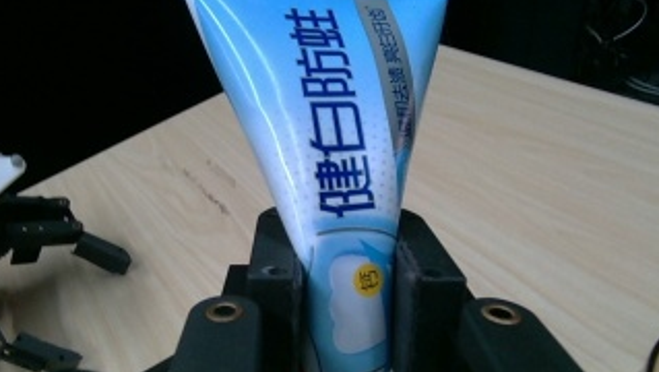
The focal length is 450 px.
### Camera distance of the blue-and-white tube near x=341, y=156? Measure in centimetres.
8 cm

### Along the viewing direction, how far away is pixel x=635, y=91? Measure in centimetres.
152 cm

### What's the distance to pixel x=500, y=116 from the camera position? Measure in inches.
17 in

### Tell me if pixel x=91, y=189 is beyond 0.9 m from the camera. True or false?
False

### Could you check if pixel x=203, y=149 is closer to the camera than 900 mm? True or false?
True

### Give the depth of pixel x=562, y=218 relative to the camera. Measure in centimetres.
32 cm

